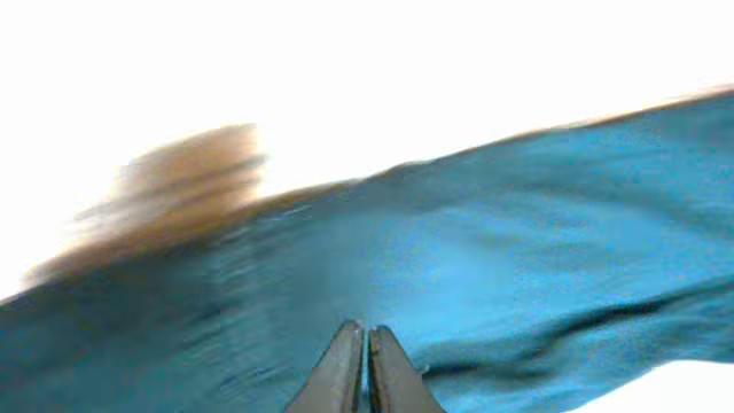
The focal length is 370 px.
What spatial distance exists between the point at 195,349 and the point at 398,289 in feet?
0.361

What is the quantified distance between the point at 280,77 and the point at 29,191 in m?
0.119

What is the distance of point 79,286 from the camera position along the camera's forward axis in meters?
0.171

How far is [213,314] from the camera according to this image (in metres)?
0.187

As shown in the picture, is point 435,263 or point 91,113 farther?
point 435,263

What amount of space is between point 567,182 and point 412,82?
11.1 cm

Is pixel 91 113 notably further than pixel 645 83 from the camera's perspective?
No

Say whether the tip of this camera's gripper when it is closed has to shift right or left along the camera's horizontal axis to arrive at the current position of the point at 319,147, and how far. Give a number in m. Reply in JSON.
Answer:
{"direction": "left", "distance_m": 0.023}

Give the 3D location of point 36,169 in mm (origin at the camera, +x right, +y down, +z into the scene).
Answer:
(-142, -16, 157)

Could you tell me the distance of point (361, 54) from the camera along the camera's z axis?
17.7 centimetres

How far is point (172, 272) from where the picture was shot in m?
0.178

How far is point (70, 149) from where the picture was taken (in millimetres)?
159

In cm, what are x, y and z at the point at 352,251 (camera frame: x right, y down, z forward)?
(-0.8, 2.3, 19.7)

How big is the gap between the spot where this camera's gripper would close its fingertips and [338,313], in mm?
113

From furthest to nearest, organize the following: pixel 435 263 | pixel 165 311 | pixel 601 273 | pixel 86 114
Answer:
1. pixel 601 273
2. pixel 435 263
3. pixel 165 311
4. pixel 86 114

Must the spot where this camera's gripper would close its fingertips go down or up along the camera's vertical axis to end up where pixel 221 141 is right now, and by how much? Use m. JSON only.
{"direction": "up", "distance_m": 0.064}

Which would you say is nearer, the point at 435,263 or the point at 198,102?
the point at 198,102

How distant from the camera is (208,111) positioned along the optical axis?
16.8 centimetres

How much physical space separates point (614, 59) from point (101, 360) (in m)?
0.314

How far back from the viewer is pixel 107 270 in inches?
6.78

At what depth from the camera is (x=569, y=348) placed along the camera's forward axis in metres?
0.248

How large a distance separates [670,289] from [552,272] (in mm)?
97

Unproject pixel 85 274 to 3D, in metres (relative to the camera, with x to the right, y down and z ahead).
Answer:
(-0.131, 0.031, 0.171)

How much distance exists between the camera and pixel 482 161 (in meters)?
0.203

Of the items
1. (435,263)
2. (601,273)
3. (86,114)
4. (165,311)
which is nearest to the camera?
(86,114)

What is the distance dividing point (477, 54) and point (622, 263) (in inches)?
6.58

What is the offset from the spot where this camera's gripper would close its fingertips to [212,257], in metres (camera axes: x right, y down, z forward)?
(-0.075, -0.009, 0.086)
